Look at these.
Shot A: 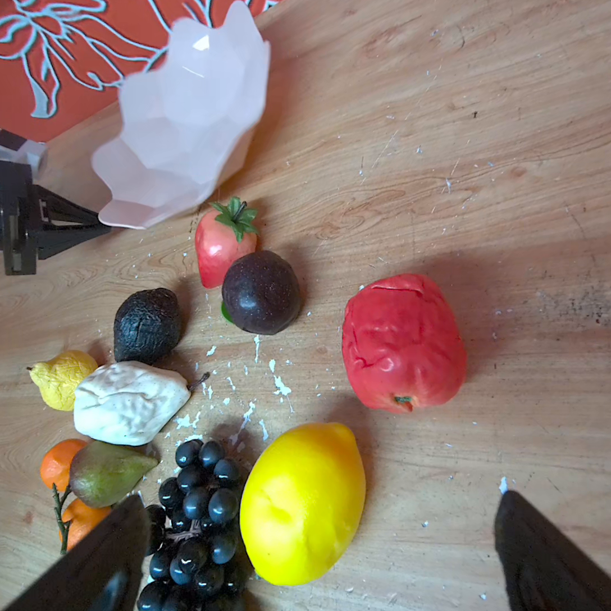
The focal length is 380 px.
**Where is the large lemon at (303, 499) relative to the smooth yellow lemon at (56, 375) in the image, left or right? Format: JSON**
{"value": "right"}

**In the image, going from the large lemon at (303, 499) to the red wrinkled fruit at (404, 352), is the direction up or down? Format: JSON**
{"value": "up"}

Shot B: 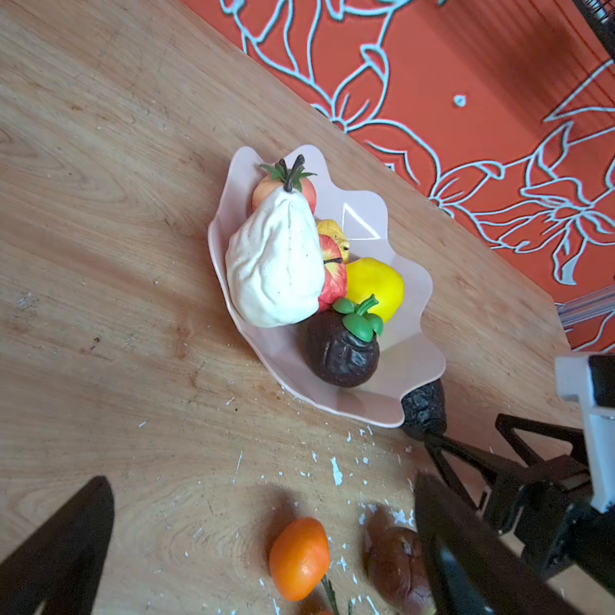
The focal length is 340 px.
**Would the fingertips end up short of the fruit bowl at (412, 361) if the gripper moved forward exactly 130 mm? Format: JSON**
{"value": true}

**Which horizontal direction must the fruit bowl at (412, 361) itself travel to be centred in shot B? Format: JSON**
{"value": "left"}

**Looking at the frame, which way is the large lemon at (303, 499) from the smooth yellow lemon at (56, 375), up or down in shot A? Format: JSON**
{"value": "down"}

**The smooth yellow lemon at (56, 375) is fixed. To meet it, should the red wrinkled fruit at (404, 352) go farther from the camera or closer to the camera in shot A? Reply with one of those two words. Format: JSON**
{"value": "farther"}

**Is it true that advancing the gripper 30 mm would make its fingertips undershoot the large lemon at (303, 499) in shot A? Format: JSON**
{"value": true}

